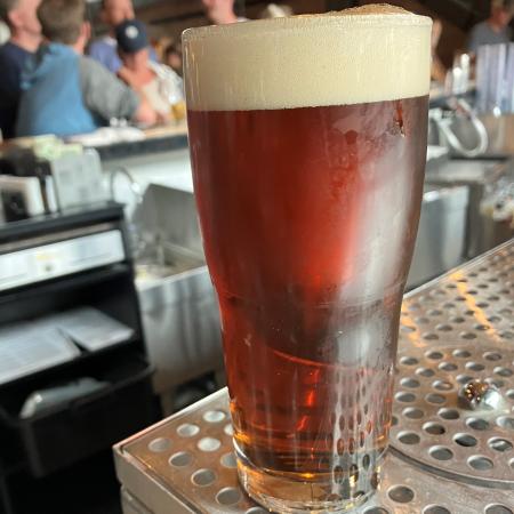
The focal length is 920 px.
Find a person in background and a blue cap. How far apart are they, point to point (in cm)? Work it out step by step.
Person in background: at (146, 70), depth ≈ 491.5 cm
Blue cap: at (131, 35), depth ≈ 479.1 cm
Difference across the image ≈ 16.6 cm
Depth difference = 491.5 - 479.1 = 12.4 cm
Straight-line distance = √(difference across the image² + depth difference²) = √(16.6² + 12.4²) = 20.7 cm
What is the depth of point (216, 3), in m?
5.227
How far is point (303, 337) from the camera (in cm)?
209.7
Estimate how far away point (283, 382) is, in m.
2.113
